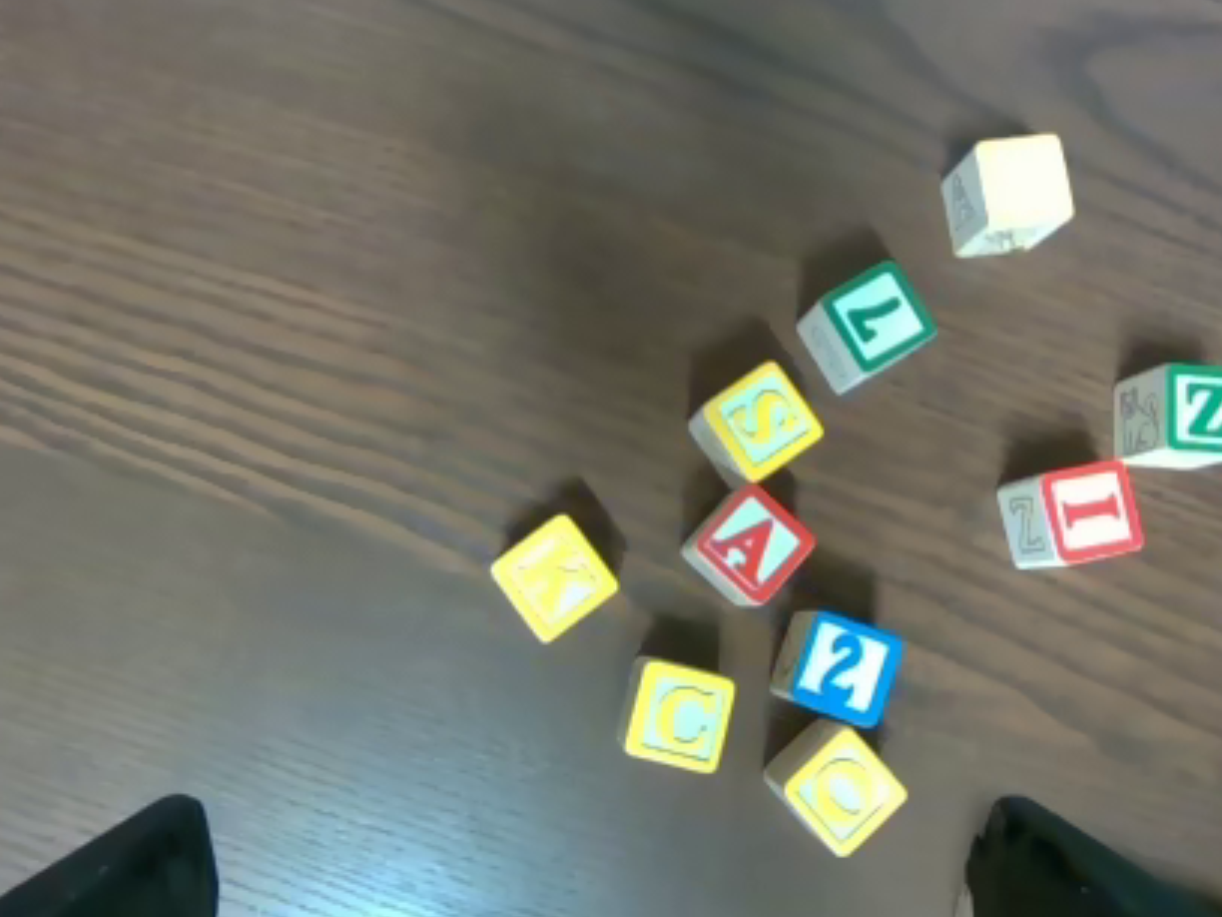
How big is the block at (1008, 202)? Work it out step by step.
Real size ~ 3.9 cm
Edge pixels: (998, 138), (1017, 251)
Apparent size = sqrt((1017 - 998)**2 + (251 - 138)**2) = 115 px
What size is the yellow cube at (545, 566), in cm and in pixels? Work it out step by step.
Real size ~ 3.0 cm
Edge pixels: (524, 538), (582, 615)
Apparent size = sqrt((582 - 524)**2 + (615 - 538)**2) = 96 px
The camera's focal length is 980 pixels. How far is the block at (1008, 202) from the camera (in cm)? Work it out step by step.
Distance = focal length * real size / apparent size = 980 * 3.9 / 115 = 33.2 cm
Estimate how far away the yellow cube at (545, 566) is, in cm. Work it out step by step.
Distance = focal length * real size / apparent size = 980 * 3.0 / 96 = 30.6 cm
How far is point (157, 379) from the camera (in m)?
0.335
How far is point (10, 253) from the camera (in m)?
0.337
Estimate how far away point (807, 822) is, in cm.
30.5
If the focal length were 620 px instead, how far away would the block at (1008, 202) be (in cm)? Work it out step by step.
Distance = focal length * real size / apparent size = 620 * 3.9 / 115 = 21.0 cm
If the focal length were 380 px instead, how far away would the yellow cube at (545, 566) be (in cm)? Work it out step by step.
Distance = focal length * real size / apparent size = 380 * 3.0 / 96 = 11.9 cm
